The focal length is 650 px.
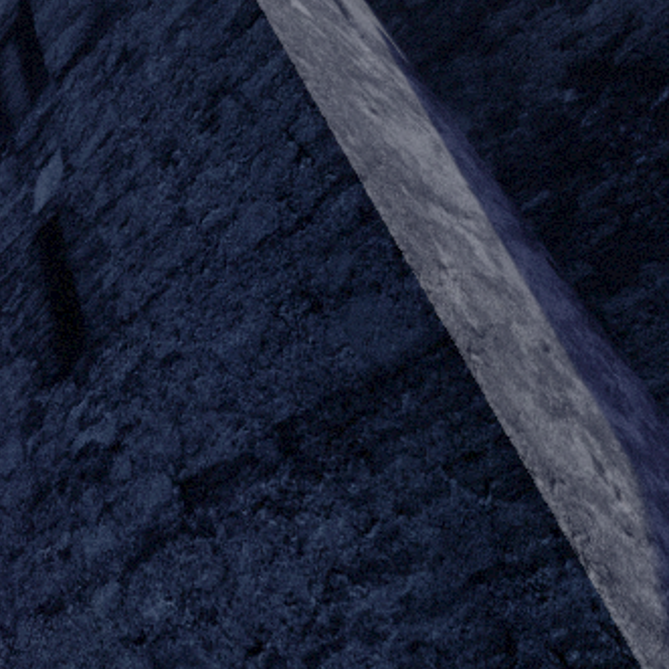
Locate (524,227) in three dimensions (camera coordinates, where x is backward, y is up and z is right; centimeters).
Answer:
(-417, 69, 115)

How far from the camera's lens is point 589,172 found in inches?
164

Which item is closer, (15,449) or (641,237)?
(15,449)

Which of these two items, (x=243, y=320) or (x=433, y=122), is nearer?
(x=243, y=320)

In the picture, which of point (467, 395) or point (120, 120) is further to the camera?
point (120, 120)

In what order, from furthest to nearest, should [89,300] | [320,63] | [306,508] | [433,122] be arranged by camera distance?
1. [433,122]
2. [89,300]
3. [320,63]
4. [306,508]

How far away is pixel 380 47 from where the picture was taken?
4215 mm

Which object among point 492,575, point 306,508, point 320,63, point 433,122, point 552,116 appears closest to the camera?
point 492,575

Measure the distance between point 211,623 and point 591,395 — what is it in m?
1.72

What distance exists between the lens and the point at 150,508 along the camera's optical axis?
2618mm

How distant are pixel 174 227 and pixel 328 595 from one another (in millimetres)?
1500

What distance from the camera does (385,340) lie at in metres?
2.10

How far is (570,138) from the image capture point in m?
4.24

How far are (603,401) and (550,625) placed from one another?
138cm

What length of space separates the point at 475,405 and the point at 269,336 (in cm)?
77

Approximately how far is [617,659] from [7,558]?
266 cm

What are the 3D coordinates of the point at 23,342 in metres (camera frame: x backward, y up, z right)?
(-3.26, -0.04, -1.64)

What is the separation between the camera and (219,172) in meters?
2.56

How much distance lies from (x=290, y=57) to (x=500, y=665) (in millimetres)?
2054

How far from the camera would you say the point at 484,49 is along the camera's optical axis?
4586mm

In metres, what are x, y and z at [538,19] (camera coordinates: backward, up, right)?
(-4.38, 2.16, 1.38)

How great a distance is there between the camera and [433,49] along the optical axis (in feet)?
15.8

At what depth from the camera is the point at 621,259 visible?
4.07 meters
